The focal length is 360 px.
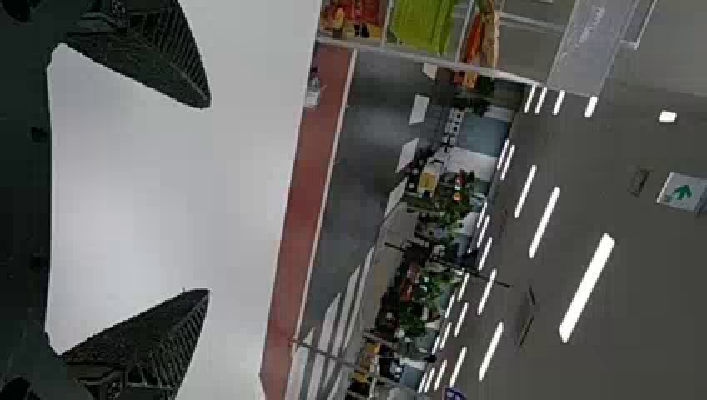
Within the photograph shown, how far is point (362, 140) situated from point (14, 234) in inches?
161.44

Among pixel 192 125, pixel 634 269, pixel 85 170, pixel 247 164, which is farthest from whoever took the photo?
pixel 634 269

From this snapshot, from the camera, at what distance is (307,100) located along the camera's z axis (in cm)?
208.5

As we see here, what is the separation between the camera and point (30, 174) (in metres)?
0.106

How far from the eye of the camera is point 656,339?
2.613 m

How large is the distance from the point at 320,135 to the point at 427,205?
21.113 ft

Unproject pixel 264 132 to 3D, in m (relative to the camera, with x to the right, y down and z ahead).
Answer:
(-0.107, -0.079, 0.431)

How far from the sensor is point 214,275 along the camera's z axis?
41.9 cm

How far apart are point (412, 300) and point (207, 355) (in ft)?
33.168

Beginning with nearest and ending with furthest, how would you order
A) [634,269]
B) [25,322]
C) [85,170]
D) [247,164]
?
[25,322]
[85,170]
[247,164]
[634,269]

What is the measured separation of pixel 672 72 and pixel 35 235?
2208 millimetres

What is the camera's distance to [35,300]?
108 millimetres

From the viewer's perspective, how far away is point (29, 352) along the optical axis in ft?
0.355

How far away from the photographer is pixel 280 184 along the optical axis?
0.513 m

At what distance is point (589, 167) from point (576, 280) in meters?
1.667

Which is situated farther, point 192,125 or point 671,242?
point 671,242

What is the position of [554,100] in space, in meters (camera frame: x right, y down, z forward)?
(4.654, -2.268, 8.319)

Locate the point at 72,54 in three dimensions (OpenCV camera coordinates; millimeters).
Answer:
(-163, -84, 207)

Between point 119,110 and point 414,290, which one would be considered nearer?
point 119,110

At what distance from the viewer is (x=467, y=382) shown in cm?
767.8

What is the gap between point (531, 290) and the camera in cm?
565.1

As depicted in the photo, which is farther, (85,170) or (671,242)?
(671,242)

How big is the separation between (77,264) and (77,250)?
1.0 cm
